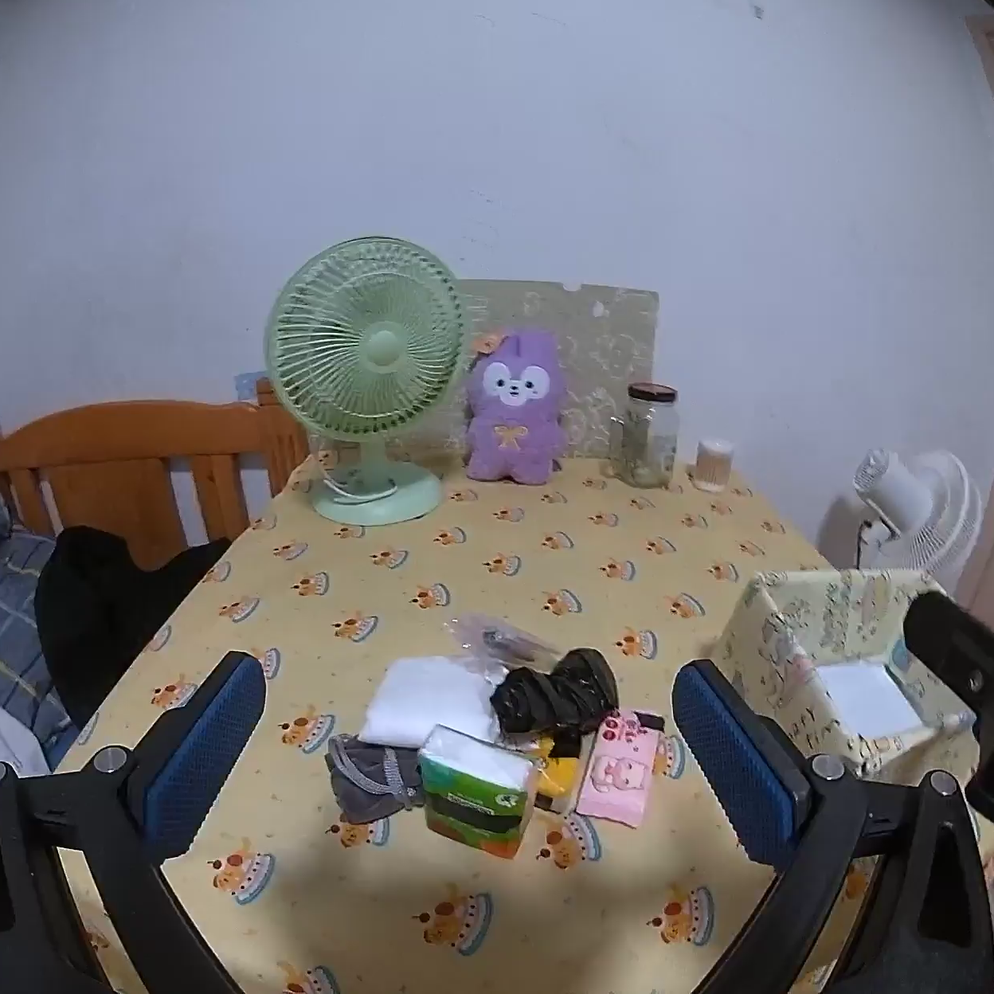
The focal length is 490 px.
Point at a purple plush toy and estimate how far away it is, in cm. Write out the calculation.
Position in the image: (516, 384)
Endpoints: (471, 406), (560, 406)
Span in pixels = 560 − 471 = 89 px
Physical span ≈ 12.5 cm
Distance from the camera = focal length × physical span / span in pixels = 490 × 12.5 / 89 = 68.8 cm
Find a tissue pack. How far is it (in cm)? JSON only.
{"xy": [481, 787], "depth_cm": 19.7}
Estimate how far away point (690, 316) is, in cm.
67.6
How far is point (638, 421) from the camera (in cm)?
64.6
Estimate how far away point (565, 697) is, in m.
0.274
